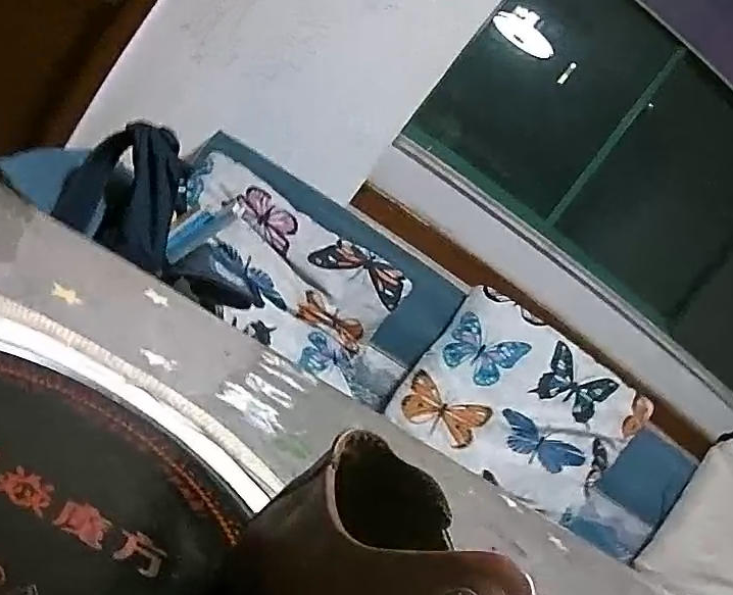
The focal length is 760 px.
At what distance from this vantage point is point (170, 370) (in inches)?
17.19

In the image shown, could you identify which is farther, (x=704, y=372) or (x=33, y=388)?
(x=704, y=372)

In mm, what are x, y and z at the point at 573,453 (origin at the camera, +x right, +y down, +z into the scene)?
(536, 395, 1889)

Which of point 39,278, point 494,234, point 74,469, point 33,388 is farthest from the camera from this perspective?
point 494,234

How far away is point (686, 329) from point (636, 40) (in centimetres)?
116.5

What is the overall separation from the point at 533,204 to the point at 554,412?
108.6 cm

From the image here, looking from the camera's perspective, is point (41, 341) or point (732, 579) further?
point (732, 579)

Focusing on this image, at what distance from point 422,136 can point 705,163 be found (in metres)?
1.110

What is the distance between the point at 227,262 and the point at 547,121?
1.579 metres

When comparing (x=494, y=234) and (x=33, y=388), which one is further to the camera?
(x=494, y=234)

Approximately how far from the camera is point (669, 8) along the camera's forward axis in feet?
8.566

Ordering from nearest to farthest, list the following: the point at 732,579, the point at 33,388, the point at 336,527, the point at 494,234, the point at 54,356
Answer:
the point at 336,527, the point at 33,388, the point at 54,356, the point at 732,579, the point at 494,234

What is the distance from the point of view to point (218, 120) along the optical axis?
6.627 ft

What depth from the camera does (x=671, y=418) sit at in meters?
2.545

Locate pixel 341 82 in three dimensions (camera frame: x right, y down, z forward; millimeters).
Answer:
(-72, -594, 2023)

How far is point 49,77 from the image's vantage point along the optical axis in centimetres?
213.9

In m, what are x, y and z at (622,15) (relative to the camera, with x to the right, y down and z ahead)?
(0.918, -1.107, 2.623)

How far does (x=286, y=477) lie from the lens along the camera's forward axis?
402 millimetres

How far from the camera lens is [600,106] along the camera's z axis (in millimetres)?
2695

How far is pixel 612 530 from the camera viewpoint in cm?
205.8

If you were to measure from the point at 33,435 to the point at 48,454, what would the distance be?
0.013 meters

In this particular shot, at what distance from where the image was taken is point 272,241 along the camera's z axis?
1.803 m

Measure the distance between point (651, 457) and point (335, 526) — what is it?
6.805ft
